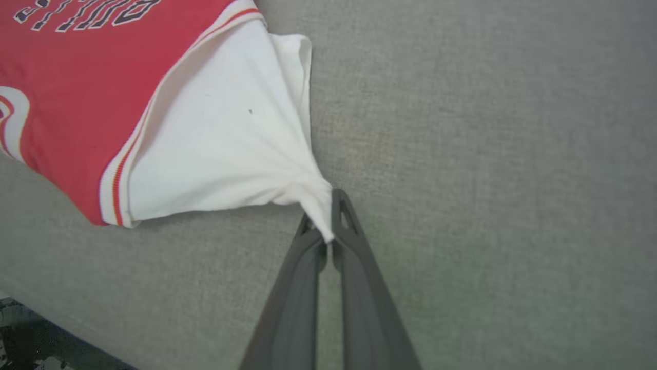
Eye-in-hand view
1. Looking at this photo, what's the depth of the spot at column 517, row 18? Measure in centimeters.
About 15.2 centimeters from the camera.
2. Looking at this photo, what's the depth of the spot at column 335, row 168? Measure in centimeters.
About 14.1 centimeters from the camera.
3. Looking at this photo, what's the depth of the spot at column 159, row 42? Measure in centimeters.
About 15.7 centimeters from the camera.
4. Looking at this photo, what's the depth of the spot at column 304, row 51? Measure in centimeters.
About 15.7 centimeters from the camera.
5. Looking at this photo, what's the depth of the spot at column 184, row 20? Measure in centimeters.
About 16.2 centimeters from the camera.
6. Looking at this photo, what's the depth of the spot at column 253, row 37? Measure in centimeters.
About 14.9 centimeters from the camera.
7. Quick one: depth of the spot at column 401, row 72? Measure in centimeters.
About 15.3 centimeters.
